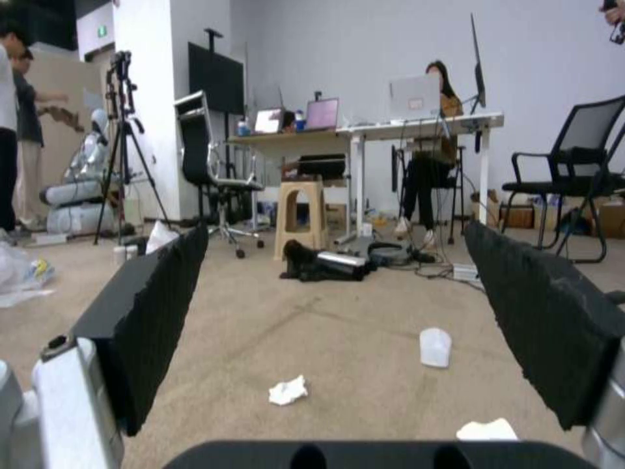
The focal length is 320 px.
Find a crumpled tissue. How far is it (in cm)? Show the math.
Position in the image: (288, 392)
Endpoints: (268, 399), (306, 385)
Size in the image = √((306 − 268)² + (399 − 385)²) = 40 px
Physical size ≈ 10.9 cm
Depth = focal length × physical size ÷ size in the image = 320 × 10.9 ÷ 40 = 87.2 cm
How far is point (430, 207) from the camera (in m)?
2.74
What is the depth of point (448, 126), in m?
2.24
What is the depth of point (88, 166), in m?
3.58
